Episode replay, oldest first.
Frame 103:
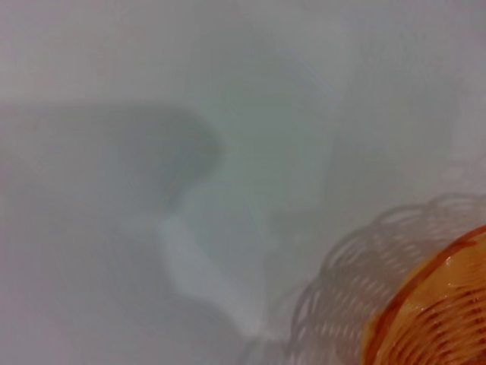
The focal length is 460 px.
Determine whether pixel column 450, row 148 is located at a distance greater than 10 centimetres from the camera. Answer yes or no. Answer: yes
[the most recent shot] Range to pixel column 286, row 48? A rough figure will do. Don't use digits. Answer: twenty-three centimetres
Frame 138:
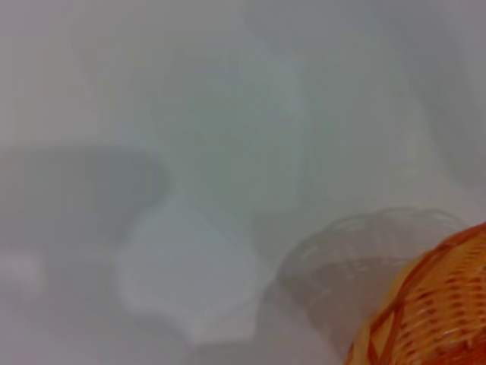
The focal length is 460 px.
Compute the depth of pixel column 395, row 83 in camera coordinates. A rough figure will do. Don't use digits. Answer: twenty-nine centimetres
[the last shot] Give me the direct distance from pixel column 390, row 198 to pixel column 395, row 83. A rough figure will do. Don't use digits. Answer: seven centimetres
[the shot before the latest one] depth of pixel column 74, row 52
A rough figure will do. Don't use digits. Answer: twenty-one centimetres
